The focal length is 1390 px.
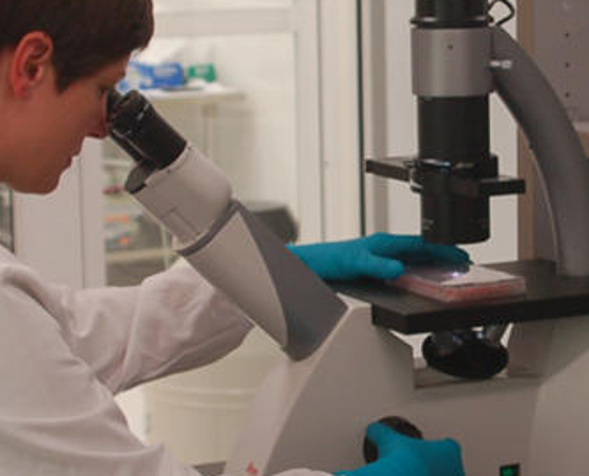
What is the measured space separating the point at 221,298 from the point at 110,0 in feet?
1.57

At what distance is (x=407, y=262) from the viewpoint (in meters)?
1.54

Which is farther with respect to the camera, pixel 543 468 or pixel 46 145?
pixel 543 468

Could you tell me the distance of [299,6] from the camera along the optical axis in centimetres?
330

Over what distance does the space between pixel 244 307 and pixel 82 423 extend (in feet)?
1.04

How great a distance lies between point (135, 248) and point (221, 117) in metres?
0.38

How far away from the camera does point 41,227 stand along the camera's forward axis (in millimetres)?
2911

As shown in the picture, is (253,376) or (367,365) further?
(253,376)

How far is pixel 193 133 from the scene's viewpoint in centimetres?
326

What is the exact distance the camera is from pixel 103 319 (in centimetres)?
154

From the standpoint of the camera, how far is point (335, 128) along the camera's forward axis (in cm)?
336

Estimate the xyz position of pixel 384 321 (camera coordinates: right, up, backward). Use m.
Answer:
(0.09, -0.08, -1.34)

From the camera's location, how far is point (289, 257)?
135 centimetres

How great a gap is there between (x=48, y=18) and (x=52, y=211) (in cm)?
178

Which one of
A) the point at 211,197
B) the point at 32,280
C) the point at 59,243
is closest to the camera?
the point at 32,280

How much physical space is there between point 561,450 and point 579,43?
0.53 m

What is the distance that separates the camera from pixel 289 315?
133 centimetres

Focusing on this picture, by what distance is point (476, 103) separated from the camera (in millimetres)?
1399

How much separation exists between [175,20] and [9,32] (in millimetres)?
1997

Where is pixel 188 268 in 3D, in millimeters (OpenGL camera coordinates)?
(-120, -34, -1560)

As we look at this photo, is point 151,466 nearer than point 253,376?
Yes

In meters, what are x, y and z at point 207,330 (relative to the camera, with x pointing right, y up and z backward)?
(-0.10, -0.10, -1.57)

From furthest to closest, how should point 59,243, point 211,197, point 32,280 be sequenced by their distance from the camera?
1. point 59,243
2. point 211,197
3. point 32,280
